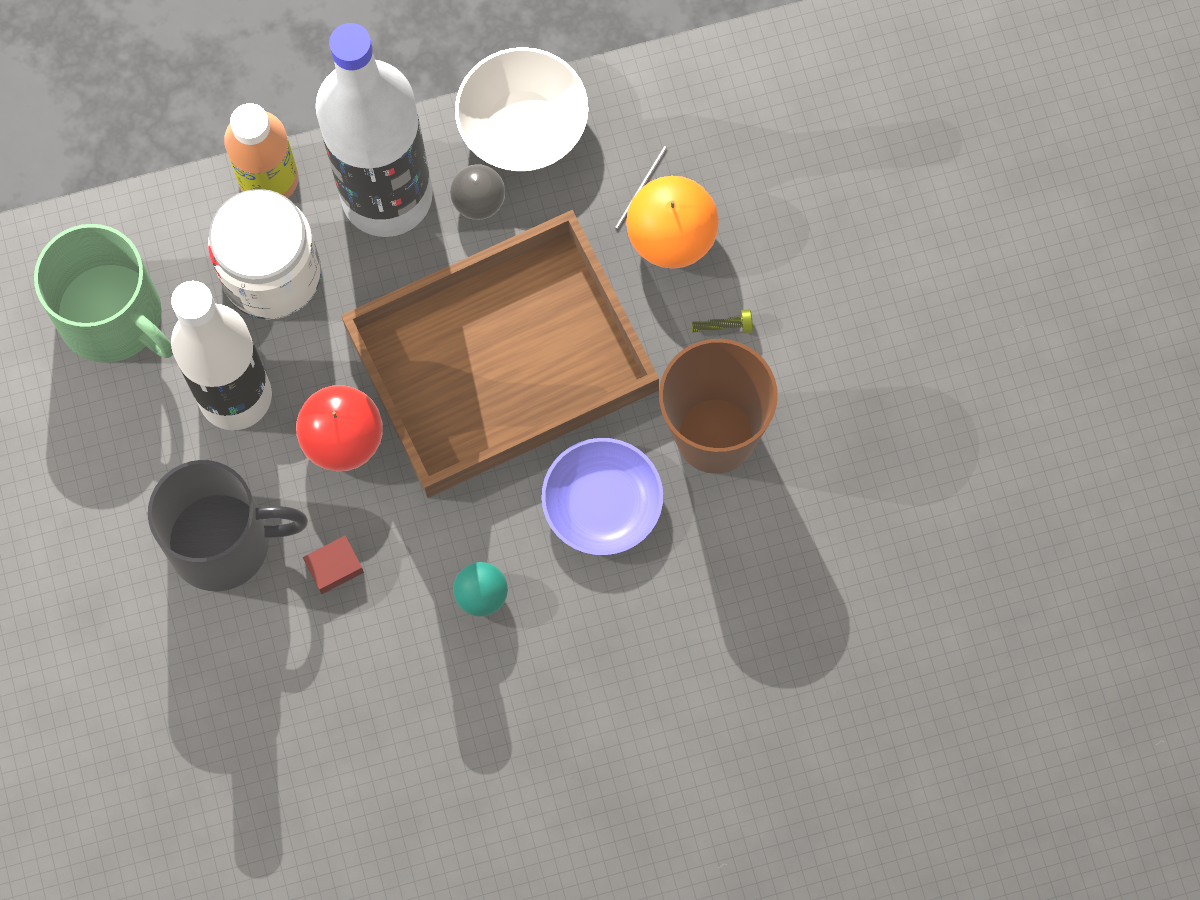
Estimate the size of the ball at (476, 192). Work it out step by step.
True span ≈ 4.4 cm
Edge pixels: (458, 211), (496, 173)
Span in pixels = √((496 − 458)² + (211 − 173)²) = 54 px
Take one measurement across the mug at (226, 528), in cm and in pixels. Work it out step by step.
True span ≈ 10.7 cm
Edge pixels: (172, 469), (261, 565)
Span in pixels = √((261 − 172)² + (565 − 469)²) = 131 px
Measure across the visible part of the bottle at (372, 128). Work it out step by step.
True span ≈ 7.5 cm
Edge pixels: (324, 142), (417, 116)
Span in pixels = √((417 − 324)² + (142 − 116)²) = 97 px
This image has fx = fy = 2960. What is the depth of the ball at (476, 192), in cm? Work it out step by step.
Distance = focal length × true span ÷ span in pixels = 2960 × 4.4 ÷ 54 = 241.2 cm
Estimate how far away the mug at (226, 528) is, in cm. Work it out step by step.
Distance = focal length × true span ÷ span in pixels = 2960 × 10.7 ÷ 131 = 241.8 cm
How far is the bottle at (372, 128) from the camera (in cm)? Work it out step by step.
Distance = focal length × true span ÷ span in pixels = 2960 × 7.5 ÷ 97 = 228.9 cm
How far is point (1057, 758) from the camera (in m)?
2.302
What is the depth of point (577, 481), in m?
2.369
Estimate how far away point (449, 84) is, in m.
3.447
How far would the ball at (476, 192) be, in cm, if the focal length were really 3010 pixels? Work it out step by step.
Distance = focal length × true span ÷ span in pixels = 3010 × 4.4 ÷ 54 = 245.3 cm
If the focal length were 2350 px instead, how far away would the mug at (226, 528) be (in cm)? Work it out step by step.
Distance = focal length × true span ÷ span in pixels = 2350 × 10.7 ÷ 131 = 191.9 cm
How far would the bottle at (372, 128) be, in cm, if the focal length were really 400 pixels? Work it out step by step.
Distance = focal length × true span ÷ span in pixels = 400 × 7.5 ÷ 97 = 30.9 cm
